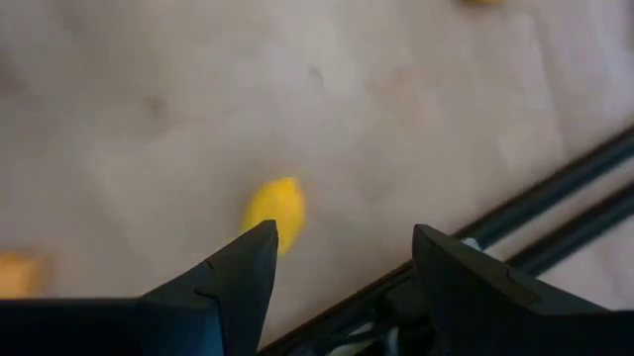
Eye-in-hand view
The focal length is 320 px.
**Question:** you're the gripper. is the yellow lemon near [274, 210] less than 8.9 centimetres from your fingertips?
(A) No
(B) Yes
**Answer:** (A)

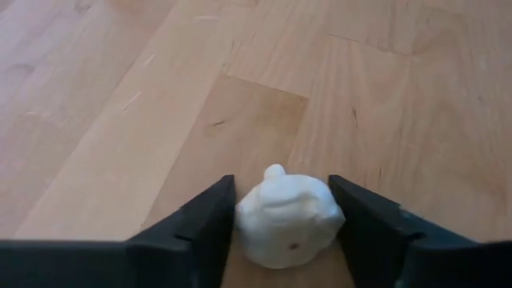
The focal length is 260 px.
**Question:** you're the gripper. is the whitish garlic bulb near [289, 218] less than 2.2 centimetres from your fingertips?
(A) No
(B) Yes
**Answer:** (A)

